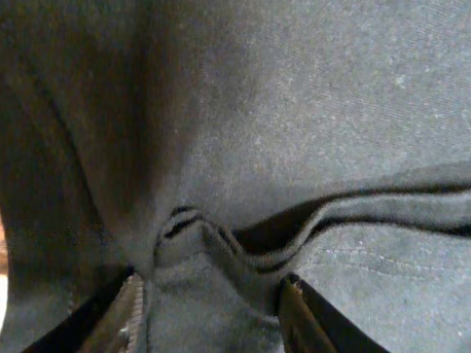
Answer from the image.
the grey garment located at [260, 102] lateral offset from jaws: right 1.3 centimetres
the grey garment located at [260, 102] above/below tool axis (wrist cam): up 4.9 centimetres
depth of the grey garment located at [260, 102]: 8.8 centimetres
